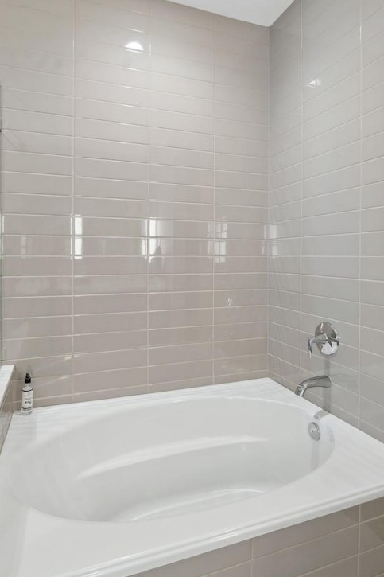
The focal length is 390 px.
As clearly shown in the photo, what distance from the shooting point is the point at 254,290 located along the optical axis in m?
2.34

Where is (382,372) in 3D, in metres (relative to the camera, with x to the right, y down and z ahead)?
(0.76, 0.33, 1.58)

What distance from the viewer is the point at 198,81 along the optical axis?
209 centimetres

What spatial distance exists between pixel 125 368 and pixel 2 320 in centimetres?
65

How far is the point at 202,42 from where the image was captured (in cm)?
208

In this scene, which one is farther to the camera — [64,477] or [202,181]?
[202,181]

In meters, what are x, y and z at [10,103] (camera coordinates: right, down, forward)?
(-0.86, -0.88, 1.77)

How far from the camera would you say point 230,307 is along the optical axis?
7.50 feet

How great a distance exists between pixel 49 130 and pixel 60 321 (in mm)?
943

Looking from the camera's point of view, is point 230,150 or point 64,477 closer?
point 64,477

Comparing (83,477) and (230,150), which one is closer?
(83,477)

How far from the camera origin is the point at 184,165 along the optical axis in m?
2.10

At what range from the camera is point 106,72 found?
6.26ft

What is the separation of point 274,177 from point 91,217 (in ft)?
3.62

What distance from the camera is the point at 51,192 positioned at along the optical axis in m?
1.87

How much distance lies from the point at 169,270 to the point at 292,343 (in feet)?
2.58

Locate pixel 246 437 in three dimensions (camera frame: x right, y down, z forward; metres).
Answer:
(0.28, 0.77, 2.10)

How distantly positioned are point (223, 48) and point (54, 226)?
141 cm

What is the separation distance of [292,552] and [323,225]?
131cm

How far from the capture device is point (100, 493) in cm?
182

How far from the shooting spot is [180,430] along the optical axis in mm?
2075
